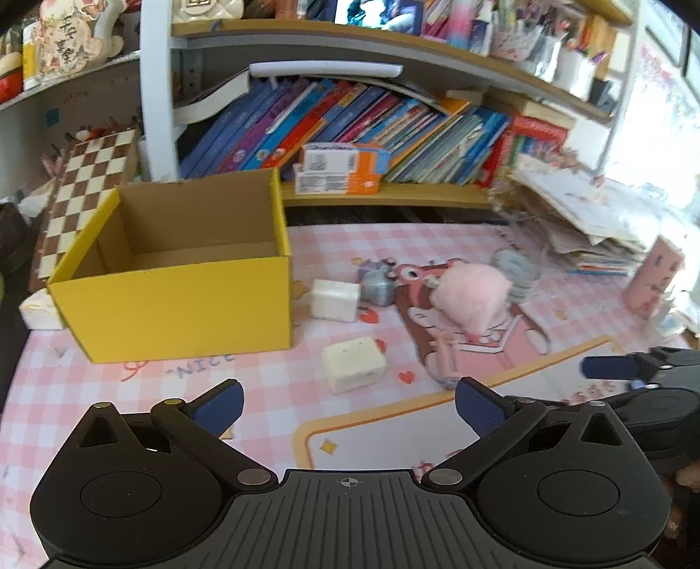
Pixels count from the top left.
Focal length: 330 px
What's the depth of point column 186, row 377 in this frame? Answer: 0.296 m
Between point column 313, row 488 and point column 420, row 363, what's closest to the camera? Answer: point column 313, row 488
Tell me how far into the scene point column 500, row 428 sits, measured from the camera. Answer: 0.077 m
How far does the camera sit from point column 215, row 210? Answer: 0.420 m
Estimate the distance that separates point column 333, row 312 and point column 420, row 363. Answer: 0.113 m
What is the distance between point column 186, row 377 and point column 215, row 210, measured point to point? Answer: 0.241 m
